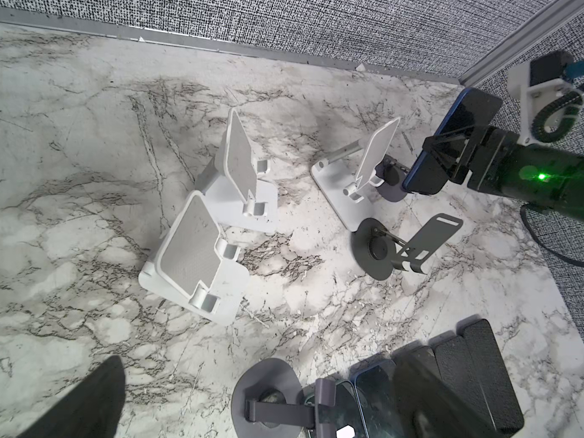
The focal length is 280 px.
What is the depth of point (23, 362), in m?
0.240
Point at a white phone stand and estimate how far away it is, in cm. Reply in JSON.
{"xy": [194, 272], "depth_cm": 23.7}
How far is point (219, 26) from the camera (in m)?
0.449
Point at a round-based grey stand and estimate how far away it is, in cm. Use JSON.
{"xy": [371, 246], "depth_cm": 41.3}
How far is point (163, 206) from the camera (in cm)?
32.7
